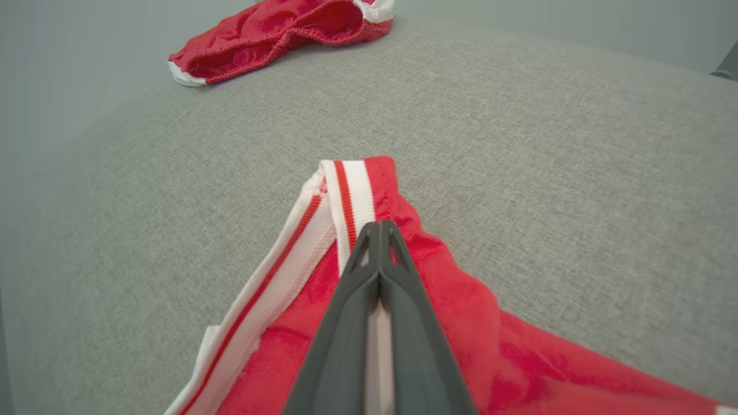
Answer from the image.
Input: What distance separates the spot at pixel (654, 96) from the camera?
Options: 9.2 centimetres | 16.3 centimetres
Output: 16.3 centimetres
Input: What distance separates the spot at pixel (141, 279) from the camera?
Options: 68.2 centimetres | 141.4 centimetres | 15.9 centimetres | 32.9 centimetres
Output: 15.9 centimetres
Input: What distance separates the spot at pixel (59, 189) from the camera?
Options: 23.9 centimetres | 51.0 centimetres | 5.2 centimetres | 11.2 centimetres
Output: 23.9 centimetres
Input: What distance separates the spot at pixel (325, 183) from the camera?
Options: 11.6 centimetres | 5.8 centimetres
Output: 11.6 centimetres
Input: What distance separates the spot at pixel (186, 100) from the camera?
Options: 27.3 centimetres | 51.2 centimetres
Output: 27.3 centimetres
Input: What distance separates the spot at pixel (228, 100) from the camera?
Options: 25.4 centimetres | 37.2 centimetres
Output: 25.4 centimetres
